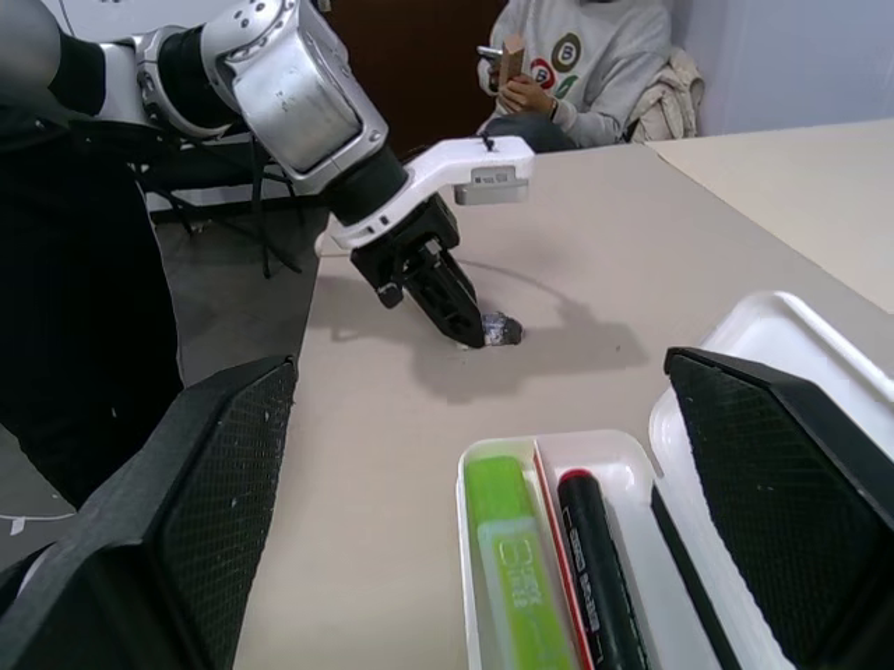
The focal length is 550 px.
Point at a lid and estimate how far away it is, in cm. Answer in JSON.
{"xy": [497, 496], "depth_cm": 24.0}
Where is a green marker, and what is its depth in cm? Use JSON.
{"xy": [532, 641], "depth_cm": 19.0}
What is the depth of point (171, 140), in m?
0.34
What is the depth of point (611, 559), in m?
0.21
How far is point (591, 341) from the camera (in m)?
0.37
